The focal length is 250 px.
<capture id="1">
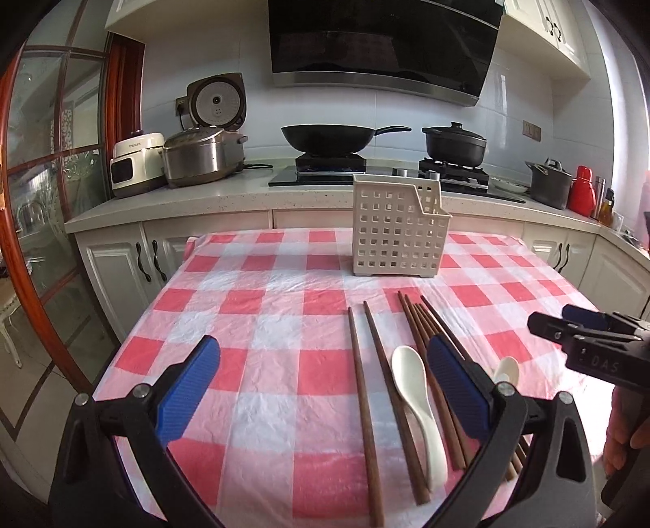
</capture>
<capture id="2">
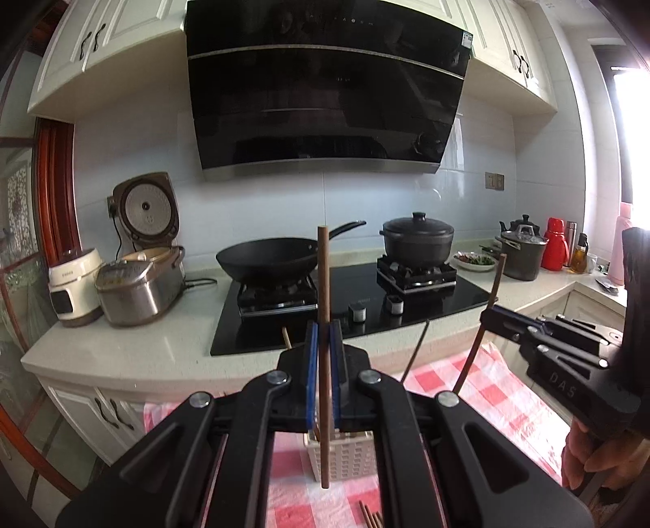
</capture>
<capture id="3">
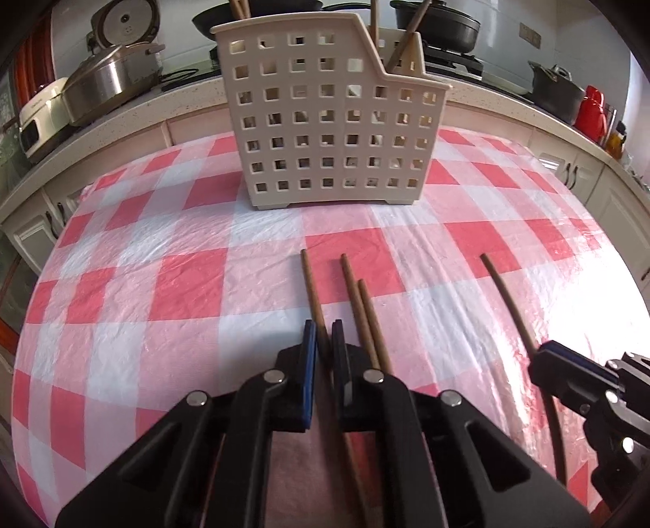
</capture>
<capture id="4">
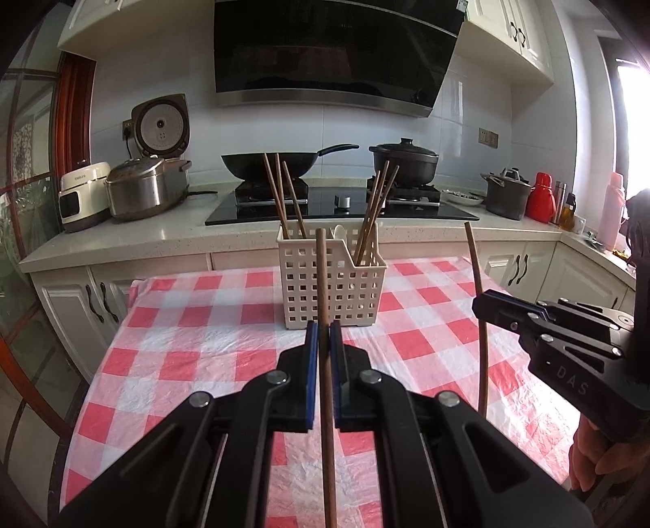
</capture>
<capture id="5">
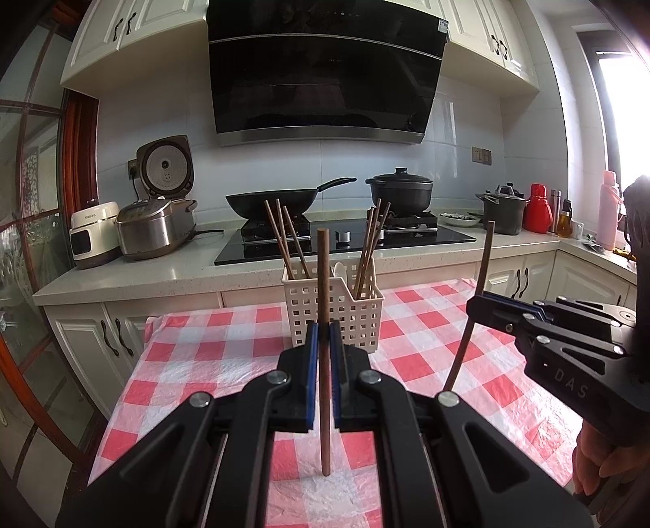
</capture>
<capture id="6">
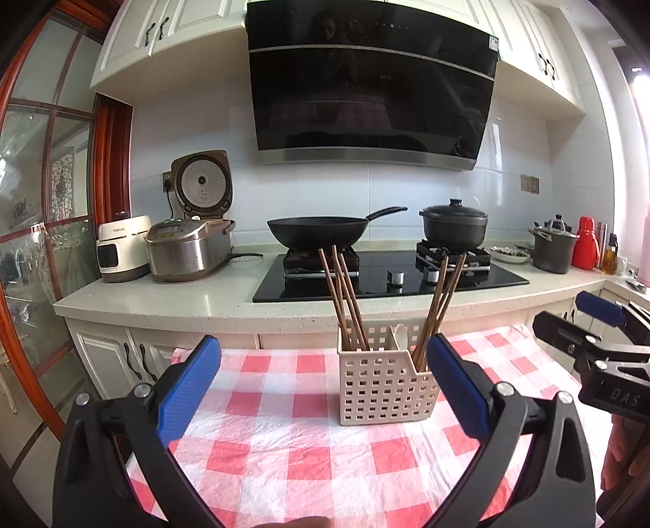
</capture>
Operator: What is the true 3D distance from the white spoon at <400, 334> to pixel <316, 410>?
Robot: approximately 7 inches
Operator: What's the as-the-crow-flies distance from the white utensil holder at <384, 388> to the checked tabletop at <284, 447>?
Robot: approximately 6 inches
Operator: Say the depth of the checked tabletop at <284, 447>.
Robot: approximately 11 inches
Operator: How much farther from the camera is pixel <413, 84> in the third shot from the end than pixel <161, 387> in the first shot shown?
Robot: 28 inches
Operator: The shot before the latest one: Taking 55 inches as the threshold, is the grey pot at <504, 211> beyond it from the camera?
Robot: no
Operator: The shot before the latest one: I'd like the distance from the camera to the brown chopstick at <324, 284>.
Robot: approximately 5 inches
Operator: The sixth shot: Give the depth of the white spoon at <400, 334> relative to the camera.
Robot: approximately 14 inches
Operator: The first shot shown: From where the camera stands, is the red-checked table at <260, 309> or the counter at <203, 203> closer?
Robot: the red-checked table
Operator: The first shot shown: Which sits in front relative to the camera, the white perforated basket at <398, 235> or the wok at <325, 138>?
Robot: the white perforated basket
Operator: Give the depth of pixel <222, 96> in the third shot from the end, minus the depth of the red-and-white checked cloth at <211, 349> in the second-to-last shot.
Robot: 12 inches
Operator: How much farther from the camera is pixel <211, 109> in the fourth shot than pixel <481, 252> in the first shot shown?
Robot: 14 inches
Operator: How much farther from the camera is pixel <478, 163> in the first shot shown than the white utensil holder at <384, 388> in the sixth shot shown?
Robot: 16 inches
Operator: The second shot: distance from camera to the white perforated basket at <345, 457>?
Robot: approximately 10 inches
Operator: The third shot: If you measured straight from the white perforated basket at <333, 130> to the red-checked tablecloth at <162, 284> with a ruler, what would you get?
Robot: approximately 6 inches
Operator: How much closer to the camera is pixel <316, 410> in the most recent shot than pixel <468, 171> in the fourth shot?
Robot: 32 inches
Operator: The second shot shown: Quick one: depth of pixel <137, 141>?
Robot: approximately 28 inches
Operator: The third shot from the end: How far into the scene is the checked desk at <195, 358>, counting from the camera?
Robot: approximately 12 inches
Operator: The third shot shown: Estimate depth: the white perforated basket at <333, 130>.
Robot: approximately 6 inches
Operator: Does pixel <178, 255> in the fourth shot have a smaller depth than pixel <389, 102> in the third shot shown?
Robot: no
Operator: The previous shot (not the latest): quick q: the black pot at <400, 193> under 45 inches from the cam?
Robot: yes
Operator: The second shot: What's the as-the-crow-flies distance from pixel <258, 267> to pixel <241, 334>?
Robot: approximately 7 inches
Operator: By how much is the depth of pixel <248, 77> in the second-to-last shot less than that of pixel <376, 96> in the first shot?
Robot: 9 inches
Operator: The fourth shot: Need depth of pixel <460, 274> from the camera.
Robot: approximately 22 inches
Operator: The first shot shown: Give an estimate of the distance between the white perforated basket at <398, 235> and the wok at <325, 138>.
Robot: approximately 18 inches
